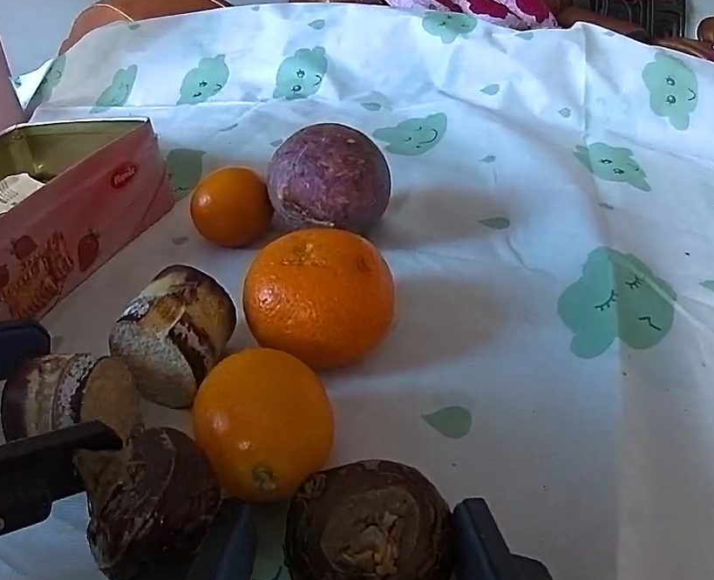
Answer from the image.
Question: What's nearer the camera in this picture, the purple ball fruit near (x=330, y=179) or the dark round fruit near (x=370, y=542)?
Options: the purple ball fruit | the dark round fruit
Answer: the dark round fruit

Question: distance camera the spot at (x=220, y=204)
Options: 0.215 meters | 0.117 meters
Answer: 0.215 meters

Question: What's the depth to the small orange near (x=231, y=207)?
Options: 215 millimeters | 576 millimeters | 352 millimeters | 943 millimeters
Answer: 215 millimeters

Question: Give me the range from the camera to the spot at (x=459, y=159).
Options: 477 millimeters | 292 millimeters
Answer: 292 millimeters

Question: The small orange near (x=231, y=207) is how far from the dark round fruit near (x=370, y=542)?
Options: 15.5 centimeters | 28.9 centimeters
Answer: 15.5 centimeters

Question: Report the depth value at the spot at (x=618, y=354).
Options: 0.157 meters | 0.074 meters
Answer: 0.157 meters

